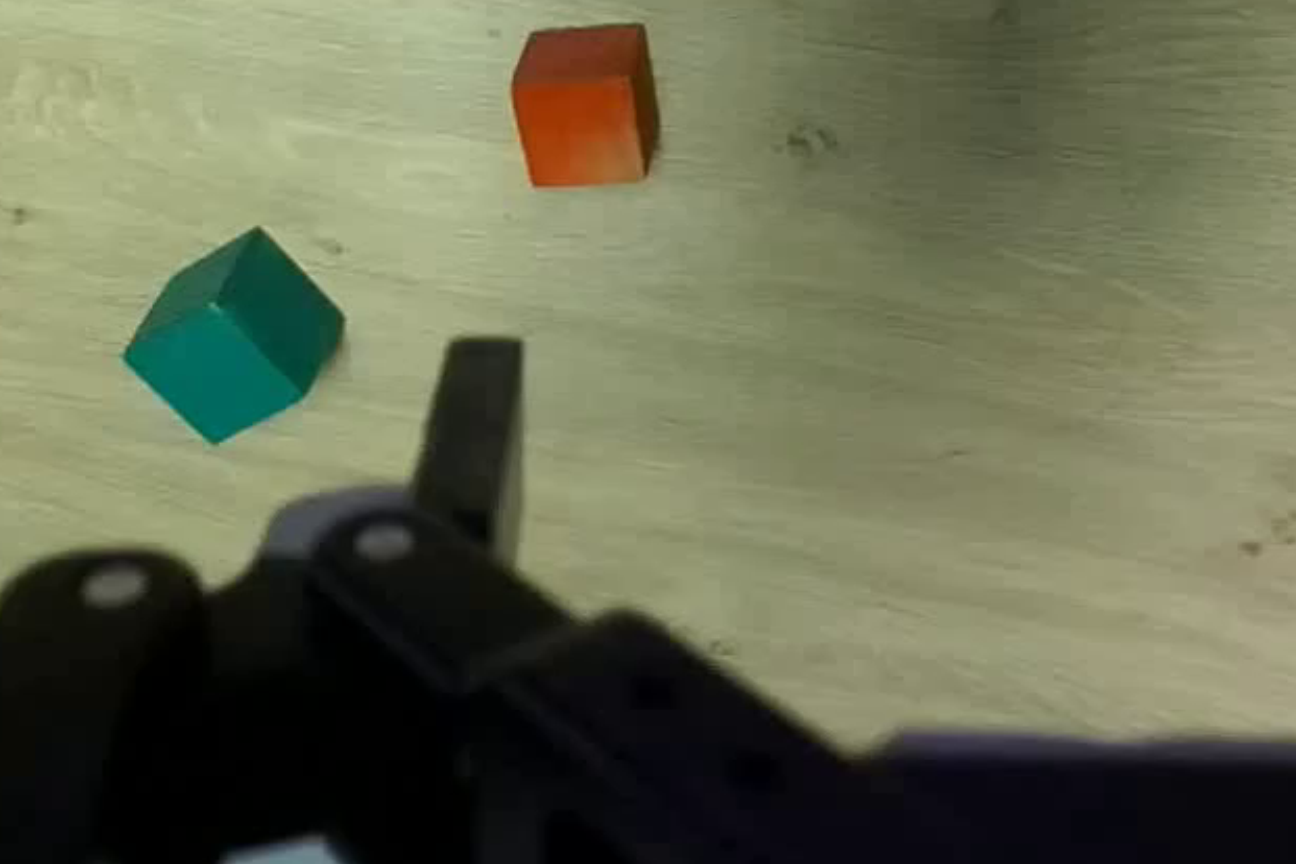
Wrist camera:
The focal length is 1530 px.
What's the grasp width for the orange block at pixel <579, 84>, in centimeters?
4.6 centimeters
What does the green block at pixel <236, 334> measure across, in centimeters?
7.0 centimeters
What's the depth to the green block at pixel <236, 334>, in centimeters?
55.9 centimeters
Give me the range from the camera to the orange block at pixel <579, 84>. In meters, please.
0.491 meters
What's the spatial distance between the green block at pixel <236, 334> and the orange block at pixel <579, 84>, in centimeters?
16.6 centimeters
